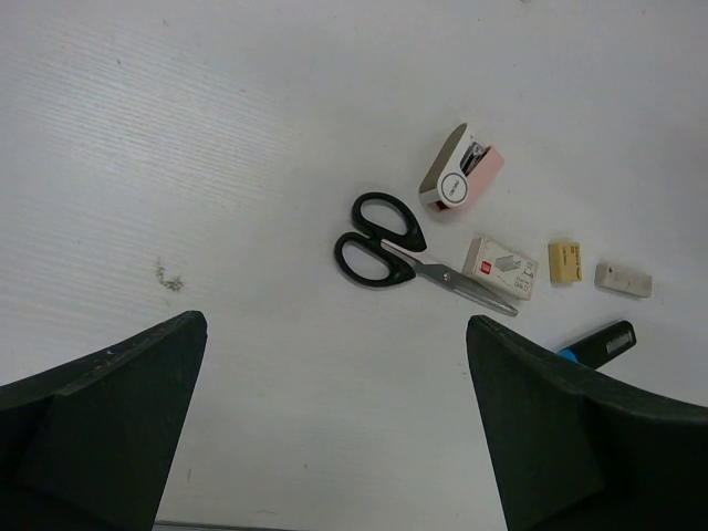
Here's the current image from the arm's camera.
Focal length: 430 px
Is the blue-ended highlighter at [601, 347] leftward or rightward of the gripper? Right
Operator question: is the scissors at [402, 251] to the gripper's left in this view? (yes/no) No
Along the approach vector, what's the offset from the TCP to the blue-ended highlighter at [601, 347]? About 9.3 centimeters
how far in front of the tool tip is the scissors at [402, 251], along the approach About 12.3 centimeters
